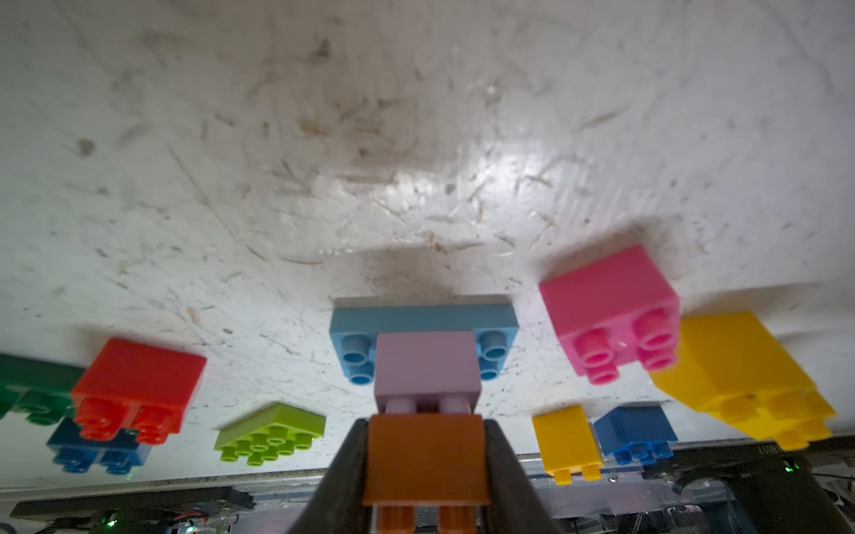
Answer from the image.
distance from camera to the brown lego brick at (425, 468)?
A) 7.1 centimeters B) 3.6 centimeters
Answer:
A
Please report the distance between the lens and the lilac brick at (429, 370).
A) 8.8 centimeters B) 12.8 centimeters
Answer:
A
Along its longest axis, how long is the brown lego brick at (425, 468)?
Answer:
2.9 centimeters
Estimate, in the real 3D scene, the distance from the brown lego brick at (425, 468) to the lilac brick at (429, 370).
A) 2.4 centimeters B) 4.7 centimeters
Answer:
A
